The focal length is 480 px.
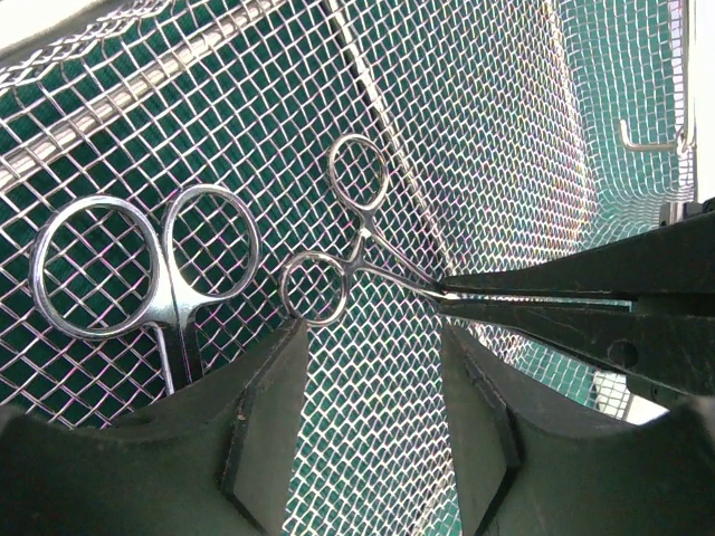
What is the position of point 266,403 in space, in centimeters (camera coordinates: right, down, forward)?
(-1.8, 2.7, 9.5)

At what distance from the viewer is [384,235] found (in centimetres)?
19.0

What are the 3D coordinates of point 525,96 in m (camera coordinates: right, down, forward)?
(0.093, -0.095, 0.260)

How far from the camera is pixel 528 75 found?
0.262m

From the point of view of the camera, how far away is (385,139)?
7.27 inches

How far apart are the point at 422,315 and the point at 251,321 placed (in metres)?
0.088

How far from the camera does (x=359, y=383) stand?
189 millimetres

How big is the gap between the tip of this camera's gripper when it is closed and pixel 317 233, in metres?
0.039

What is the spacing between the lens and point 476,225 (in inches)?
9.38

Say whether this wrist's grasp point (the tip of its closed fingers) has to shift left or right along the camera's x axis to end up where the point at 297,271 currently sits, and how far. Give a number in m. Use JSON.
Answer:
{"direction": "left", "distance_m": 0.025}

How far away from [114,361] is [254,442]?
0.061 meters

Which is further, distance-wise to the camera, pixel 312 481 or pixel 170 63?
pixel 312 481

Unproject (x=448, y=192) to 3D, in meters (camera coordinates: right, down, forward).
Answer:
(0.042, -0.035, 0.219)

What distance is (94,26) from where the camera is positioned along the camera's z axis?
0.375 ft

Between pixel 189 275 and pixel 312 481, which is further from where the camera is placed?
pixel 312 481

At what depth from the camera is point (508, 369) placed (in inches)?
3.87

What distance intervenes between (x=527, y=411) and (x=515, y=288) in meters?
0.113

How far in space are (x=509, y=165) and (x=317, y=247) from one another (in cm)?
14.1

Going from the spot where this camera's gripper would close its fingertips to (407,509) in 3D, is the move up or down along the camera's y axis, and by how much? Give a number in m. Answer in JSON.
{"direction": "down", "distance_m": 0.095}

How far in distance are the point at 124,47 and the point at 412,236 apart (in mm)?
123

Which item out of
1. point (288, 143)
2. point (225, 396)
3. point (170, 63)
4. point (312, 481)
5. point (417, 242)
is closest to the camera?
point (225, 396)

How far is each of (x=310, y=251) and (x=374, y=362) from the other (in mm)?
57

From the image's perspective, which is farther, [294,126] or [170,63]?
[294,126]

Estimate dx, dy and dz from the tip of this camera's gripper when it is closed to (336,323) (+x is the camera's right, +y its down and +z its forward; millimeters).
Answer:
(-13, 2, 28)

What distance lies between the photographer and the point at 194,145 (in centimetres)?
13.4

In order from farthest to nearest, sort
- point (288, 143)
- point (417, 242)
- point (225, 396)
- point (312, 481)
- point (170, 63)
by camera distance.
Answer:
point (417, 242) → point (312, 481) → point (288, 143) → point (170, 63) → point (225, 396)

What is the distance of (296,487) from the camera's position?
17.3 centimetres
